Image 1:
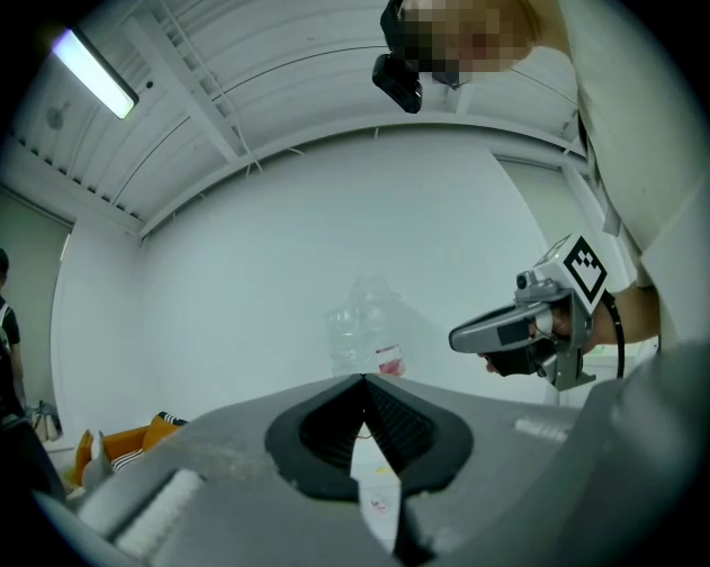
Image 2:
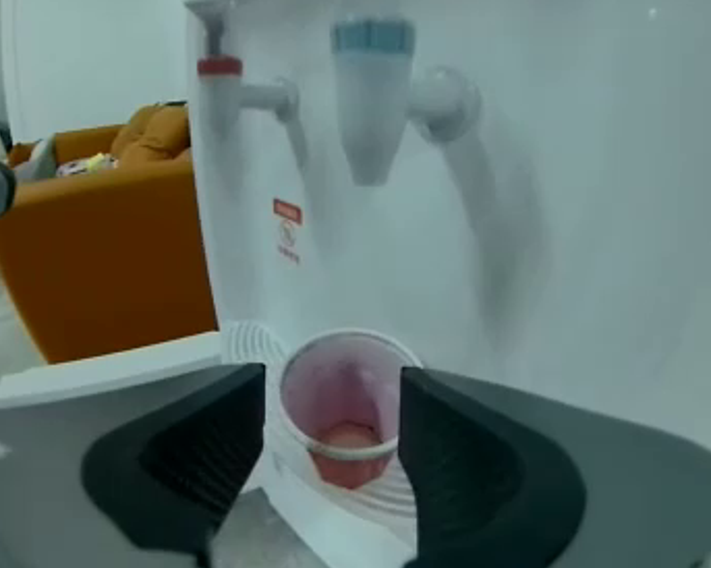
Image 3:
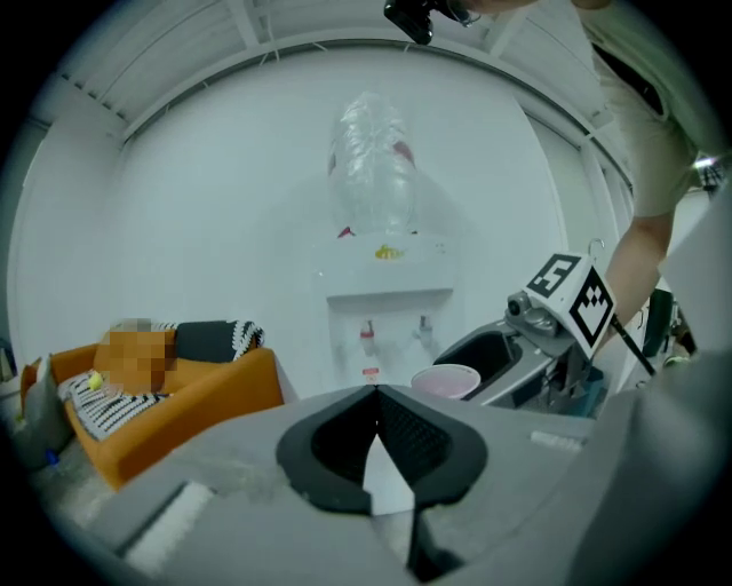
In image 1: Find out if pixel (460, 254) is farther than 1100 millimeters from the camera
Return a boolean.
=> False
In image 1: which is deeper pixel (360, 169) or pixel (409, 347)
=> Probably pixel (360, 169).
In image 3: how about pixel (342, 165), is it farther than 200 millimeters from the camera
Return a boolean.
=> True
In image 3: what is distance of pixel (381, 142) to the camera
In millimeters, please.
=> 342 millimeters from the camera.
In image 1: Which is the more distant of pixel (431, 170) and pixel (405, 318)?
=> That would be pixel (431, 170).
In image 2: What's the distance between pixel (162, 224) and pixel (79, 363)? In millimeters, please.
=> Approximately 298 millimeters.
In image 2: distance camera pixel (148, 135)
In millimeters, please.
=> 907 millimeters or so.
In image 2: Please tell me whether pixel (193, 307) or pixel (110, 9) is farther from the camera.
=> Farther: pixel (110, 9)
